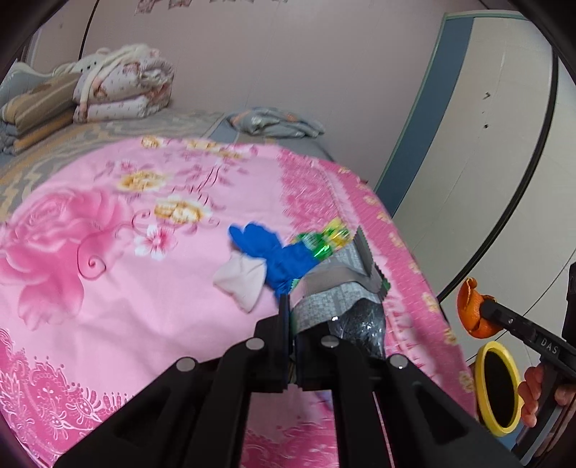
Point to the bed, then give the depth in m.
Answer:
(108, 295), 0.186 m

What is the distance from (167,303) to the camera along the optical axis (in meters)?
0.213

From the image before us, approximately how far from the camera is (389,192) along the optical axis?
1597 millimetres

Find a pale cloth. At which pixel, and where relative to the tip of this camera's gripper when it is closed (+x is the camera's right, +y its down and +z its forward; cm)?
(245,281), offset (-4.4, 0.3, 9.8)

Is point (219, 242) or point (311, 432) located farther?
point (219, 242)

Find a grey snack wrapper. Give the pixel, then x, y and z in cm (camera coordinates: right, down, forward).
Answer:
(337, 287), at (2.3, 1.9, 9.9)

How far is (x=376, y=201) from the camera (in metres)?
0.613

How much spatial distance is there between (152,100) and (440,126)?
185.3 centimetres

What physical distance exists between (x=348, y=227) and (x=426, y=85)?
1.669 m

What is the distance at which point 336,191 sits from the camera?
21.89 inches

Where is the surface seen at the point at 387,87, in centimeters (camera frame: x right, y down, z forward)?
(74.7, -118.3, 122.5)

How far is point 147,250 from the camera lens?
0.253 meters

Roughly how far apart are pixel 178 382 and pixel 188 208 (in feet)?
1.070

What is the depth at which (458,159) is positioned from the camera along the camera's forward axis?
91.5 centimetres

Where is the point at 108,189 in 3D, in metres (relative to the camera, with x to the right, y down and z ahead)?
(-0.337, -0.104, 0.304)

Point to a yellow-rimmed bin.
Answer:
[498,387]

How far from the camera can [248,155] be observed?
0.616 m

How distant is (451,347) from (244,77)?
5.723 ft

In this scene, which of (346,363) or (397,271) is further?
(397,271)

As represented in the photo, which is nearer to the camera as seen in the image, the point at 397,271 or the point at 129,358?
the point at 129,358

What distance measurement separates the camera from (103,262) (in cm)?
21.0
